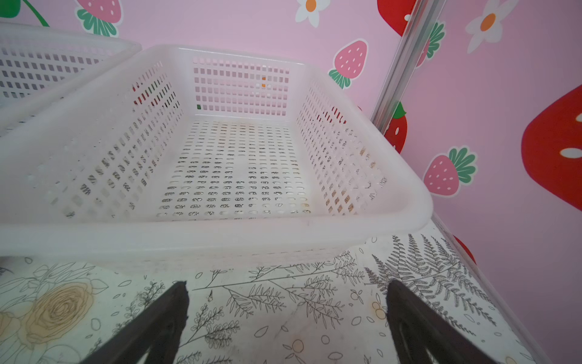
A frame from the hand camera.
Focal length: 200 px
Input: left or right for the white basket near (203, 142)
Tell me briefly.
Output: Left for the white basket near (203, 142).
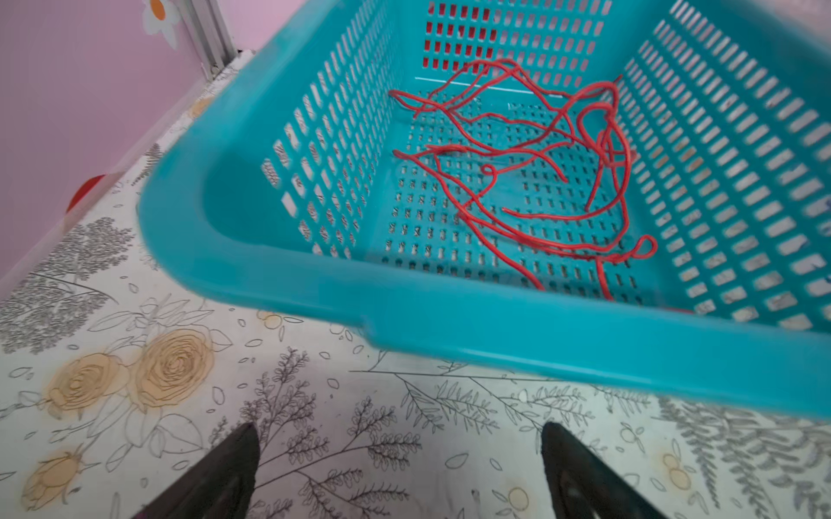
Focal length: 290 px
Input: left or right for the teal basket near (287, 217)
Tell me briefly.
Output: Left for the teal basket.
